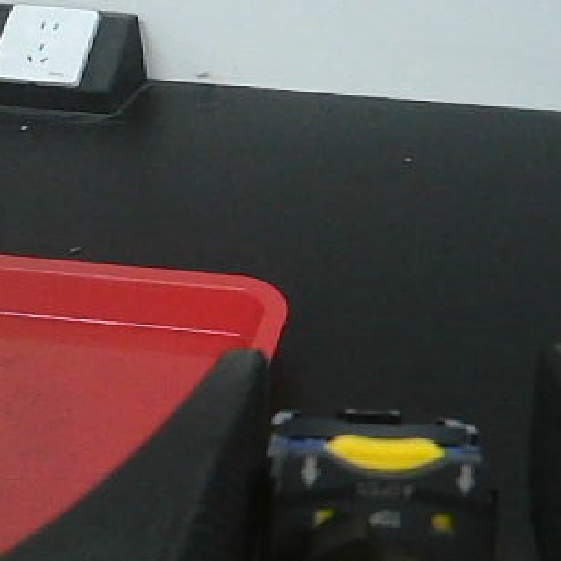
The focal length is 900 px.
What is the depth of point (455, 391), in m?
0.541
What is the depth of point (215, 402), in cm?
9.9
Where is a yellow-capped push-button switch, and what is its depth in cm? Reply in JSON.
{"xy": [384, 455], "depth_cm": 10.3}
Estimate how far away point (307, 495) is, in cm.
10.0
